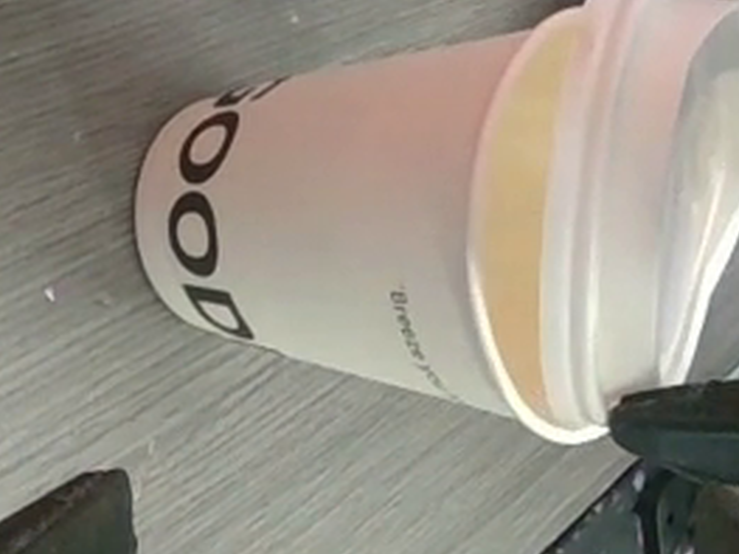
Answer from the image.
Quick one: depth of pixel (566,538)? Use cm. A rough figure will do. Roughly 47 cm.
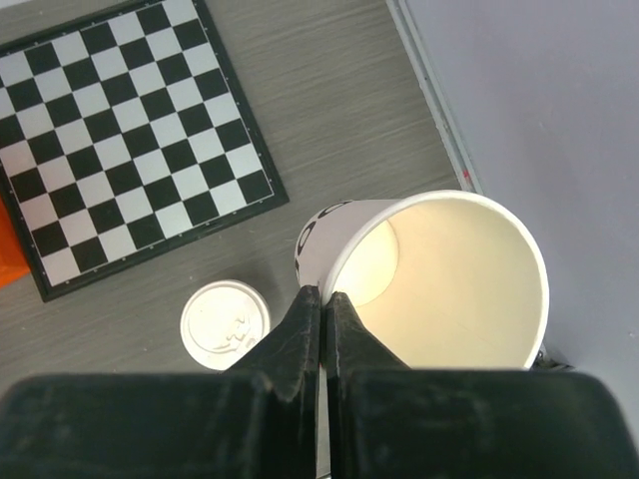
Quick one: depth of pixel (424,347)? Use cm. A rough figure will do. Roughly 19 cm.
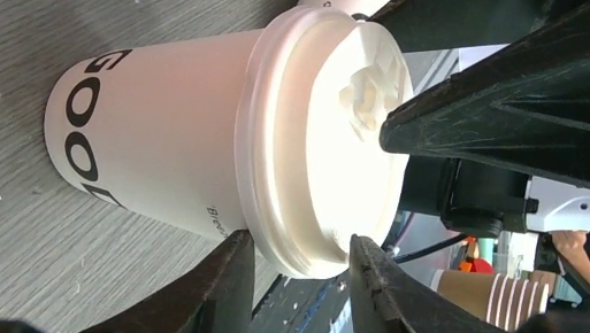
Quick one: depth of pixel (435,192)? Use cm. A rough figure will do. Roughly 47 cm.
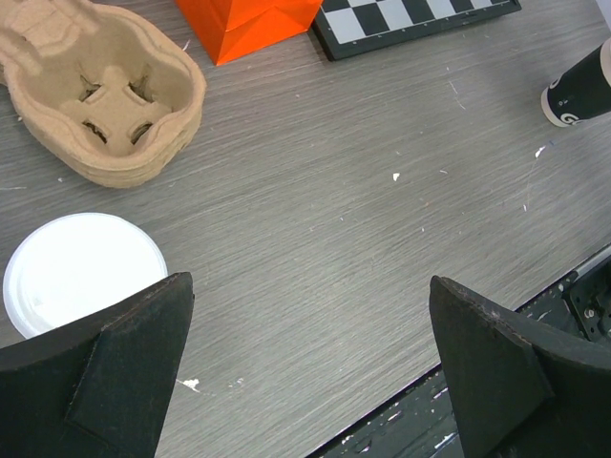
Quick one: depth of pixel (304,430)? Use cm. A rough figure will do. Roughly 35 cm.
